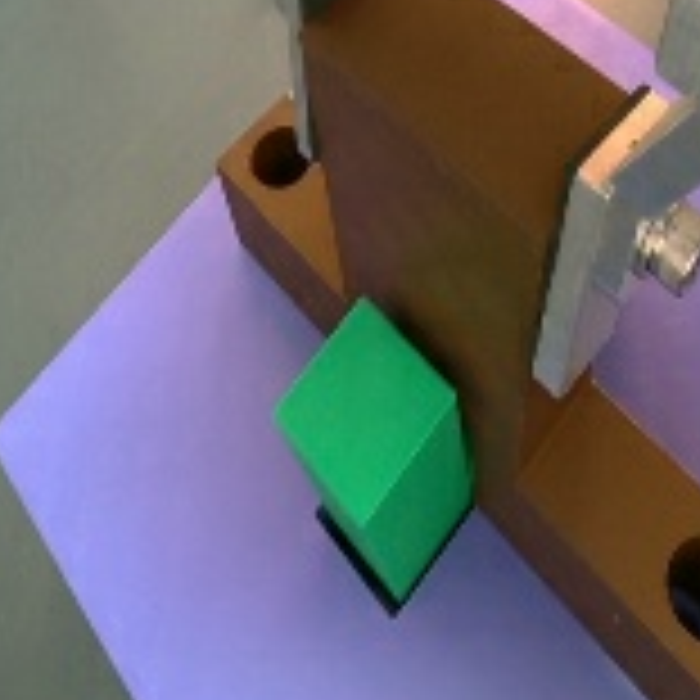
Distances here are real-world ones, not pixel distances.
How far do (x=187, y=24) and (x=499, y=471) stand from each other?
27.0 centimetres

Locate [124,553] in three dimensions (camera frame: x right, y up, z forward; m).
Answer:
(-0.068, -0.046, 0.218)

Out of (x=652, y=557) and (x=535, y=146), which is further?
(x=652, y=557)

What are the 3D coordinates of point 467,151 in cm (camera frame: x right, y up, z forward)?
(2.1, 2.7, 12.6)

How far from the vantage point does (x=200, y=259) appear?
0.249 meters

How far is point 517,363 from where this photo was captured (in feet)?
0.472

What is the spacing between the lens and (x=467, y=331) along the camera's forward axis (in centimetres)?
15.5

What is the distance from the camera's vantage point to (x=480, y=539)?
0.197 metres

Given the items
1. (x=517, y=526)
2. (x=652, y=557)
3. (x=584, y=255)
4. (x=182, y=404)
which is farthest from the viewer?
(x=182, y=404)

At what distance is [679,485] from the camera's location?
17.3cm

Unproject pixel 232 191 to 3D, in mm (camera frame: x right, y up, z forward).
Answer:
(-39, 39, 239)

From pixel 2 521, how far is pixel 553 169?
256 millimetres

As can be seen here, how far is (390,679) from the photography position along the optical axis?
0.620 ft

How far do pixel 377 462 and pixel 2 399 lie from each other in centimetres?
22.4

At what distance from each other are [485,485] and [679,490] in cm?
5.0

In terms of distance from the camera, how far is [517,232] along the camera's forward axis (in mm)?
120

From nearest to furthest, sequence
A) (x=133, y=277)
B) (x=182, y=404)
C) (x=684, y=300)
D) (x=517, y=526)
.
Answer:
(x=517, y=526) < (x=684, y=300) < (x=182, y=404) < (x=133, y=277)

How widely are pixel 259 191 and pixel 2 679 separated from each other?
0.557 feet

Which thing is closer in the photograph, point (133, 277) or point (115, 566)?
point (115, 566)

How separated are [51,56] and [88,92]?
3.3 centimetres

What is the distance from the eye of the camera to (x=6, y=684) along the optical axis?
0.882ft

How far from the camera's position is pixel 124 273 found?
0.324 metres

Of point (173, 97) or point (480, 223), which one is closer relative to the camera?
point (480, 223)
